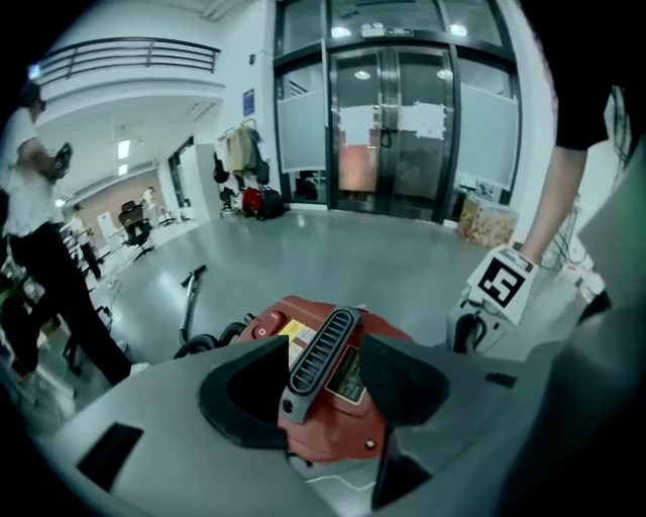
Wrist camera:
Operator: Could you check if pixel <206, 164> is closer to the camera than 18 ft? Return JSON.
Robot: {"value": true}
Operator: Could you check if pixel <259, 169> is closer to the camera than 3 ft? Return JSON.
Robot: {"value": false}
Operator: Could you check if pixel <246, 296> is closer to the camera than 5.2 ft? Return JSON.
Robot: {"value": true}
